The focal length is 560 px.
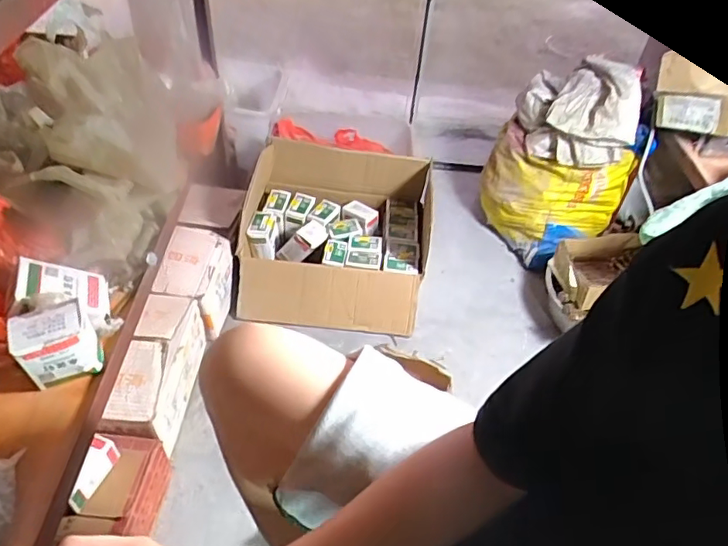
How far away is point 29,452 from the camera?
0.605m

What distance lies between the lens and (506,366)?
1.092 metres

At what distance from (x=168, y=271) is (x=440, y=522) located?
76.8 centimetres

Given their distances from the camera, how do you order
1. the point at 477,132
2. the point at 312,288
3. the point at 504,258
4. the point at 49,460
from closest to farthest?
the point at 49,460
the point at 312,288
the point at 504,258
the point at 477,132

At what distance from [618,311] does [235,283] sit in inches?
35.35

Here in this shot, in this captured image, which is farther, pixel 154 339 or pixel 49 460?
pixel 154 339

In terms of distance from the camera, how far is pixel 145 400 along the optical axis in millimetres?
846

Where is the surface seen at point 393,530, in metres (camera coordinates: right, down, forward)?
(0.020, 0.180, 0.389)

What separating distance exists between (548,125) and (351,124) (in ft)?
1.586

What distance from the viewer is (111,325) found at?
0.693 meters

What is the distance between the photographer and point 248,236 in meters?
1.165

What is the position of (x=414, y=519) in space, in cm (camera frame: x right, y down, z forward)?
(3.6, 17.5, 39.7)

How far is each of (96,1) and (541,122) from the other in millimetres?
1625

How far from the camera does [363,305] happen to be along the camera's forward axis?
112.3 cm

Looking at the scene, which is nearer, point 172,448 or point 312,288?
point 172,448

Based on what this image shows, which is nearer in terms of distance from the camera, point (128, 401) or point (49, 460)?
point (49, 460)

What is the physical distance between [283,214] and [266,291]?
196 millimetres

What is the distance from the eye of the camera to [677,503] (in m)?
0.408

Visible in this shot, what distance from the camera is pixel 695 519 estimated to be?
1.334 ft

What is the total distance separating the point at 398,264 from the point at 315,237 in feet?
0.612

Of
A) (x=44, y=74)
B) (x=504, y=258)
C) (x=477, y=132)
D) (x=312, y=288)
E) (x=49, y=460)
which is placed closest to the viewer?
(x=49, y=460)

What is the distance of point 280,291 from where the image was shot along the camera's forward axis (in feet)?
3.693

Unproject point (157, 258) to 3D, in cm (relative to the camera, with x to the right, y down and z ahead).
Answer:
(-29.1, -2.0, 78.7)
